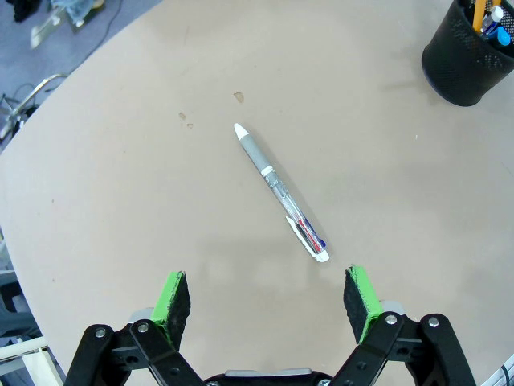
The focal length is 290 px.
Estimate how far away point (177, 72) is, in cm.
27.4
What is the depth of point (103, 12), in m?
1.333
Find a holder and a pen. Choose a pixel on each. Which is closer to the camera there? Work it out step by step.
Holder: pixel (467, 55), depth: about 16.5 cm
Pen: pixel (281, 192), depth: about 24.0 cm
Depths: 16.5 < 24.0
Closer to the camera: holder
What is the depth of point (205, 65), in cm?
27.1
